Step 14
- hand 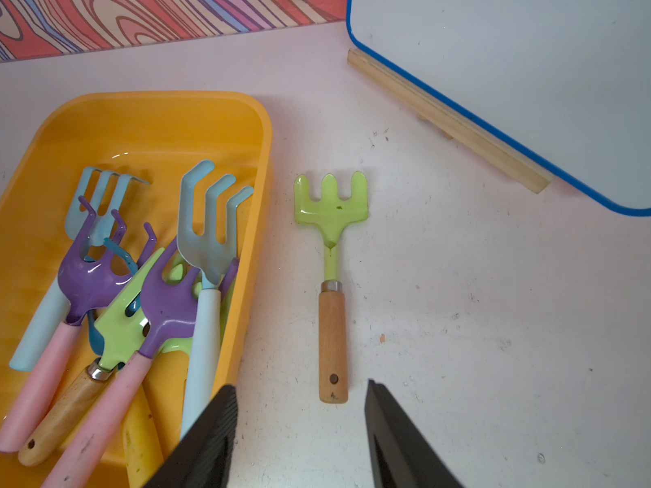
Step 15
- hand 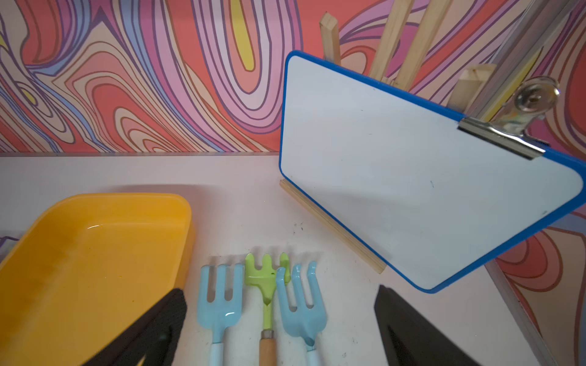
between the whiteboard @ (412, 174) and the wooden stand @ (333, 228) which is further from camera wooden stand
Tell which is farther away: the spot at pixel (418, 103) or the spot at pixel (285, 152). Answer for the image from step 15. spot at pixel (285, 152)
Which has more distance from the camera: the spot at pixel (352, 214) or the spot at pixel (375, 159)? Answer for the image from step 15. spot at pixel (352, 214)
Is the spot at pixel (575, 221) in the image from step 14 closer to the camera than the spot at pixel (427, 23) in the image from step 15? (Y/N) N
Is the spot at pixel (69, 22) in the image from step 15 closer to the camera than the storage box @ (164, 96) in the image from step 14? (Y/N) N
